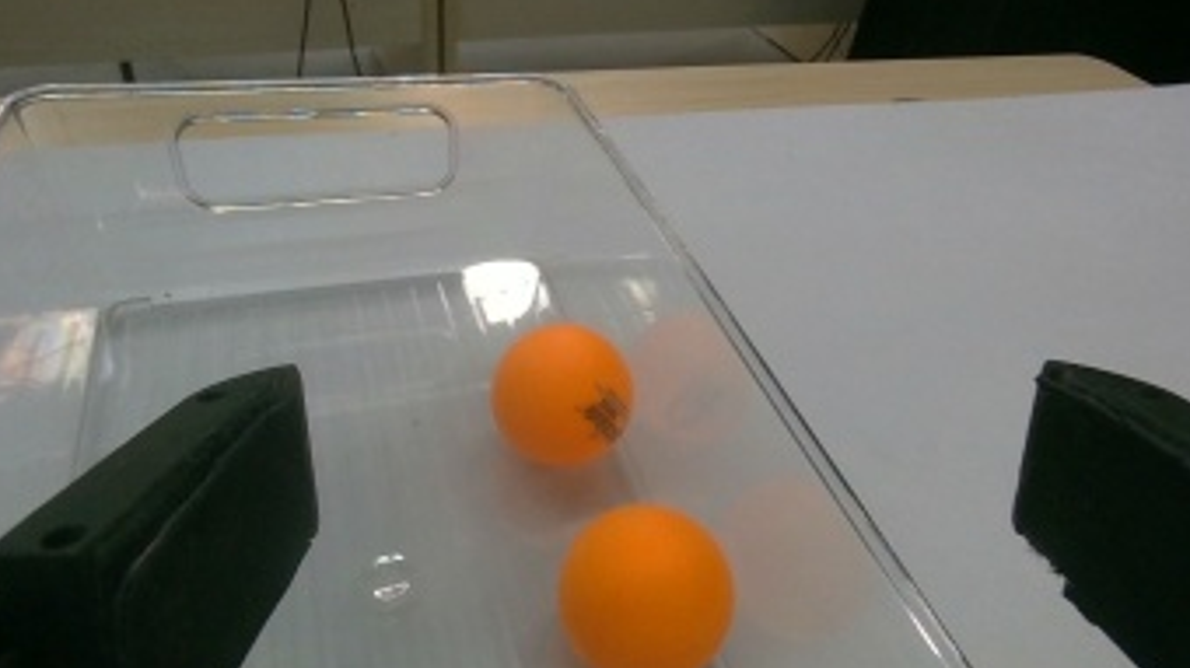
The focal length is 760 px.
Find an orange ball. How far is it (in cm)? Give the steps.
Location: (645, 575)
Endpoints: (561, 596), (733, 596)
Apparent span = 733 - 561 = 172 px
Actual span ≈ 3.8 cm
Depth = focal length * actual span / apparent span = 760 * 3.8 / 172 = 16.8 cm
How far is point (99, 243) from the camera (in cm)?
25.3
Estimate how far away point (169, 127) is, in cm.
22.4
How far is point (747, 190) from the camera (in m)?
0.364
